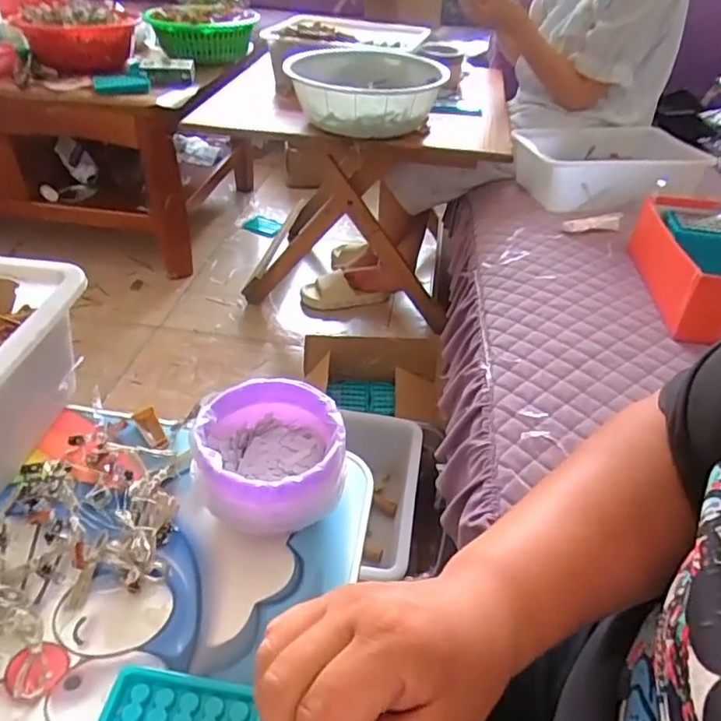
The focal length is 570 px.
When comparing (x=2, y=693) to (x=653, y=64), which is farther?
(x=653, y=64)

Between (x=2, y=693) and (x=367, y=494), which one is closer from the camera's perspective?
(x=2, y=693)

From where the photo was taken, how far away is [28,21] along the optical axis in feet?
4.866

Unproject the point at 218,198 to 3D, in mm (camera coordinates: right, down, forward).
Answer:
(-538, -612, 2153)

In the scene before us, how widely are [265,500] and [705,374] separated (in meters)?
0.287

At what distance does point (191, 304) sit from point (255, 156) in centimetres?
98.9

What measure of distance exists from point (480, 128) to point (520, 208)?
0.312 m

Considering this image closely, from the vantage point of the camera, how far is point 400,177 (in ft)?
4.315

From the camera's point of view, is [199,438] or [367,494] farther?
[367,494]

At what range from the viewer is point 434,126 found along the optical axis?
48.49 inches

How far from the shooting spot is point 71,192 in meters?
1.675

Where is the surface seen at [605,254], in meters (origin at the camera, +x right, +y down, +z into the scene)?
(0.412, -0.177, 0.955)

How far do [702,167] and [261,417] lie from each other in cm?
104.0

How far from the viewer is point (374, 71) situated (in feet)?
4.363

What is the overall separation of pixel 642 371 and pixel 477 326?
24.2cm

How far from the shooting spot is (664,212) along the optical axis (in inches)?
37.21

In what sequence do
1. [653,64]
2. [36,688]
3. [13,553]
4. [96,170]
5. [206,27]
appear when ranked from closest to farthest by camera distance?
[36,688] < [13,553] < [653,64] < [206,27] < [96,170]

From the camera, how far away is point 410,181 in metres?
1.329

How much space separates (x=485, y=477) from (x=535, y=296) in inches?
13.84

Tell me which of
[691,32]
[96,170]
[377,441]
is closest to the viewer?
[377,441]

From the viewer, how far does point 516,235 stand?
1037 millimetres

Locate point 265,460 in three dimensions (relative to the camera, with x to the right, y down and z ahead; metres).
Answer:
(-0.078, 0.081, 0.462)

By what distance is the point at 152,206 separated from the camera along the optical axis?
156.2 centimetres
